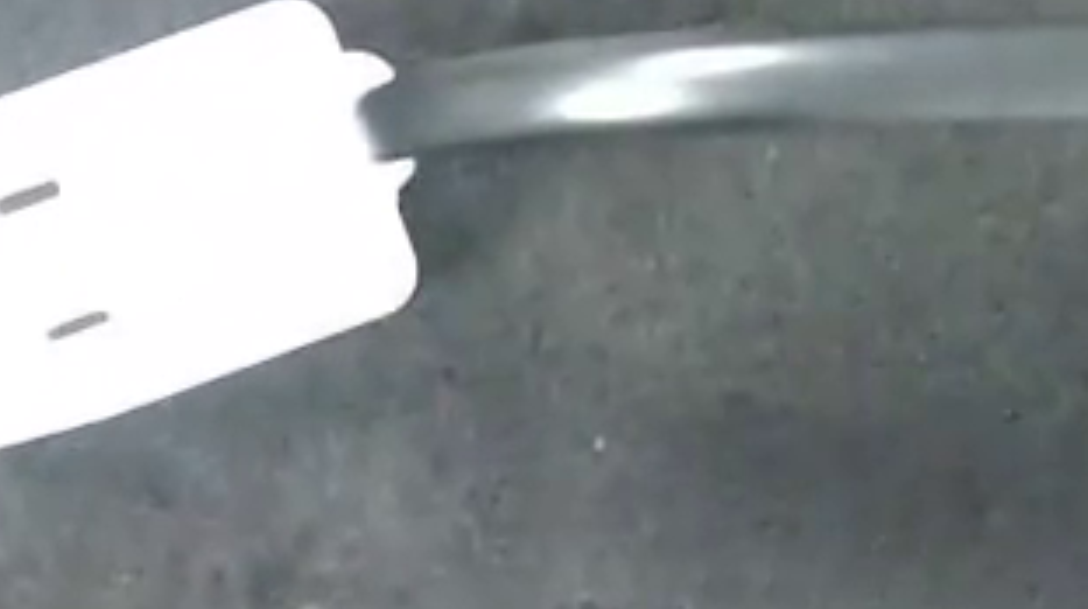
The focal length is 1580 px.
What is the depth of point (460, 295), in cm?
16.1
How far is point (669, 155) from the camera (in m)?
0.157
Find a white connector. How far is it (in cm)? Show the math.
Location: (173, 215)
Opposite edges: (46, 81), (161, 397)
Apparent size = √((161 - 46)² + (397 - 81)²) = 336 px
True size ≈ 3.0 cm
Depth = focal length × true size / apparent size = 1580 × 3.0 / 336 = 14.1 cm
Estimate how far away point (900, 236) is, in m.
0.159
